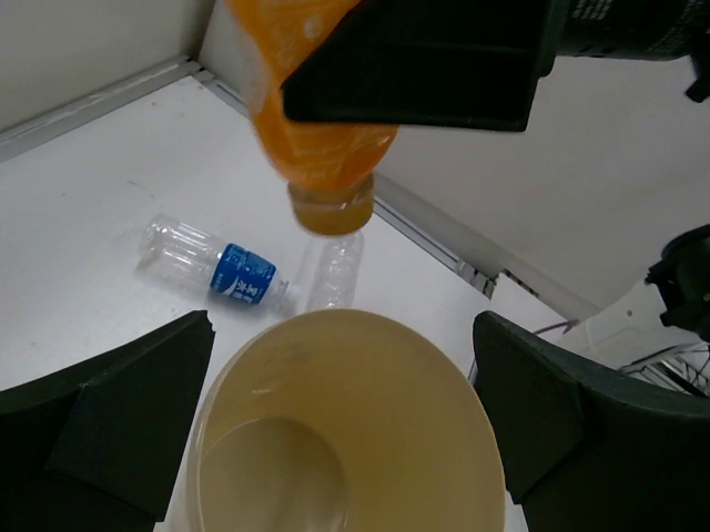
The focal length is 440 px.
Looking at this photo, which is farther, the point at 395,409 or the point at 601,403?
the point at 395,409

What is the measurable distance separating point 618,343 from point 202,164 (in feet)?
2.034

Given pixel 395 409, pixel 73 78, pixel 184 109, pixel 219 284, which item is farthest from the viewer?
pixel 184 109

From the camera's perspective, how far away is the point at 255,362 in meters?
0.369

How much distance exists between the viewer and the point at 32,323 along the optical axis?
46.8 cm

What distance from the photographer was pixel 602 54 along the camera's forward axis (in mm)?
188

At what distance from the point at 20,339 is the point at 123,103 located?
41.1cm

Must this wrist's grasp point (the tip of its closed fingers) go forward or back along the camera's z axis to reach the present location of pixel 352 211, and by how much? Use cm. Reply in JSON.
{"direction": "forward", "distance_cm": 4.4}

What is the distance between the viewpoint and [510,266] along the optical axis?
0.860 meters

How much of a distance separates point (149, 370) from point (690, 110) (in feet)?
2.492

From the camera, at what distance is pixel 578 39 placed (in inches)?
6.91

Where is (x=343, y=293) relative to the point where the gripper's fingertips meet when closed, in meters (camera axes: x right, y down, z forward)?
(-0.017, 0.016, 0.520)

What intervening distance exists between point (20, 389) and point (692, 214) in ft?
2.766

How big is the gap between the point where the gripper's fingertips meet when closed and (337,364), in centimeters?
29.0

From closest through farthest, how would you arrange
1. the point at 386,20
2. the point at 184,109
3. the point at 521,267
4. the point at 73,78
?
the point at 386,20
the point at 73,78
the point at 184,109
the point at 521,267

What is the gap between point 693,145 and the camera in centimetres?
62.0

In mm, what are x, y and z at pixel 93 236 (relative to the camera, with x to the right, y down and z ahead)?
(-336, -45, 547)

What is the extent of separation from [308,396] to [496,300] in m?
0.465

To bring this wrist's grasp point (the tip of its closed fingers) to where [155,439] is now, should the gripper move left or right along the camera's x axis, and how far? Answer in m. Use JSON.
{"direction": "left", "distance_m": 0.045}

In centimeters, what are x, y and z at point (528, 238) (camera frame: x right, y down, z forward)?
(31.9, -6.3, 81.1)

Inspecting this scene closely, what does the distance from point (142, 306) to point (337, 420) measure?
0.275 m

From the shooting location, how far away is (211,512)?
1.453ft

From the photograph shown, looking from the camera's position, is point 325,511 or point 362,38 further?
point 325,511

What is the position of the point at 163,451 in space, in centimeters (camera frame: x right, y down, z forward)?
(-5.1, 4.7, 11.3)

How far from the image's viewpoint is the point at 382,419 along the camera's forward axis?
1.490ft

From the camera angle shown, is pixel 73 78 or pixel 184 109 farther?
pixel 184 109

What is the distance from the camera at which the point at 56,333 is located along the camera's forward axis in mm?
472
